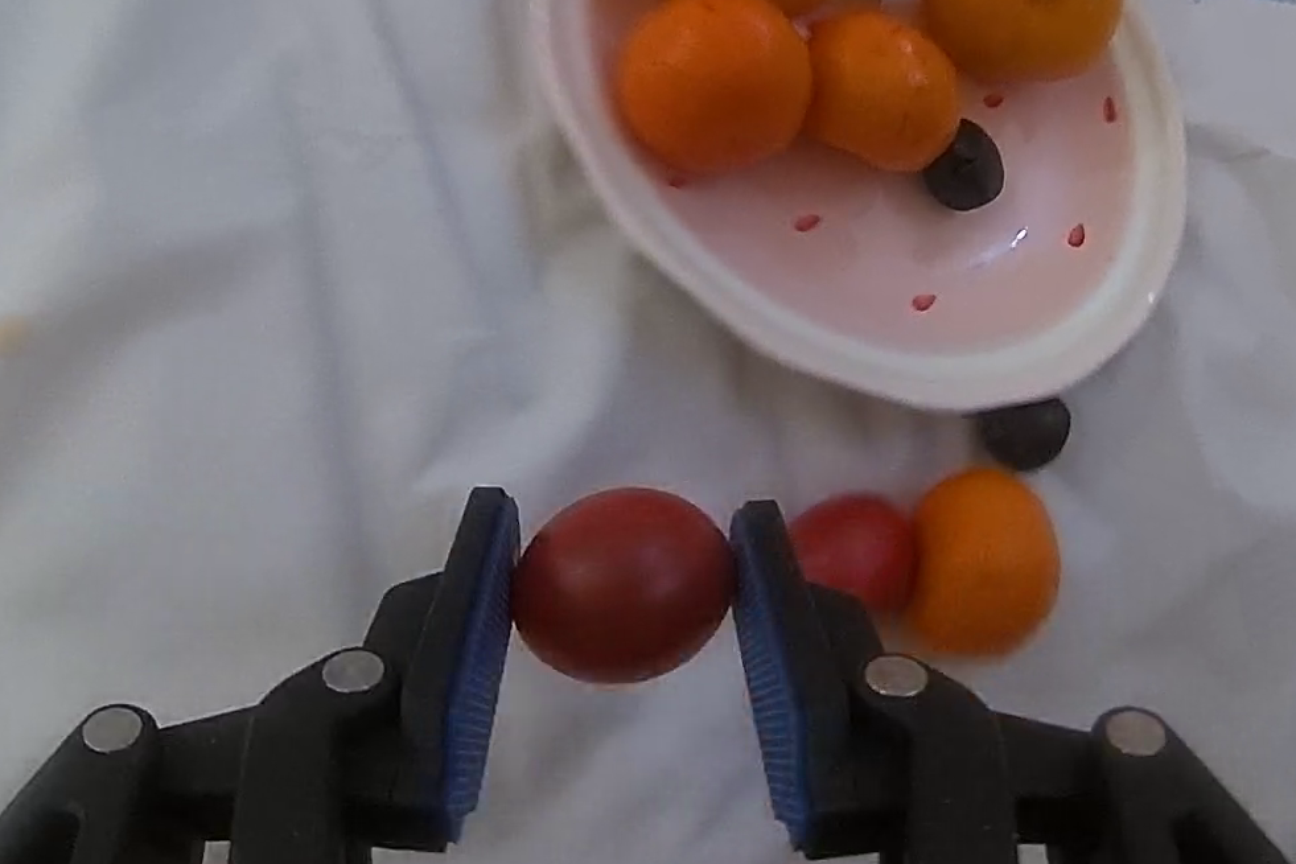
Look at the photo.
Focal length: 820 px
Left/right direction to push the white cloth at (156, 227) to the red cherry tomato at (626, 579): right.
Pushing the white cloth at (156, 227) to the red cherry tomato at (626, 579) moves it, in depth from the camera, closer
The white cloth at (156, 227) is the target; the vertical direction the red cherry tomato at (626, 579) needs to travel in the image is up.
